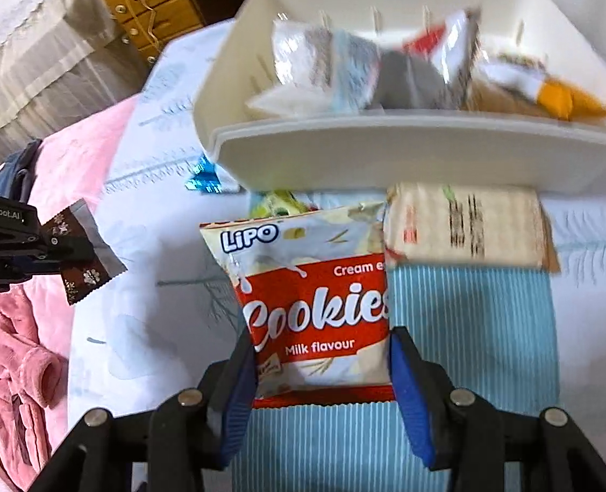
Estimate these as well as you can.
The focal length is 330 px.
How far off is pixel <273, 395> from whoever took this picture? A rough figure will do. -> 11 cm
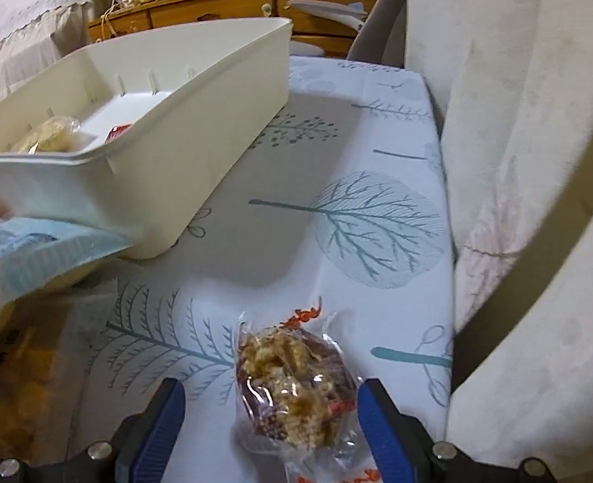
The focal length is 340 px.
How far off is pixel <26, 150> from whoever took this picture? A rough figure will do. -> 27 cm
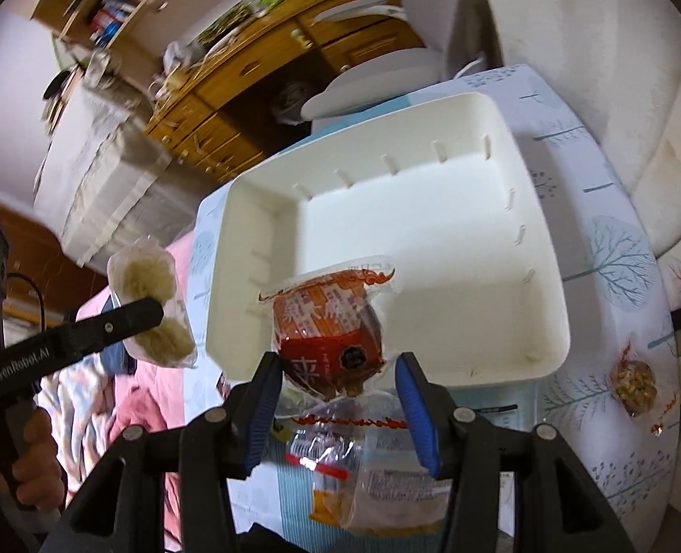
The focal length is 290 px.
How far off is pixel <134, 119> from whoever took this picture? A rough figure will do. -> 100 cm
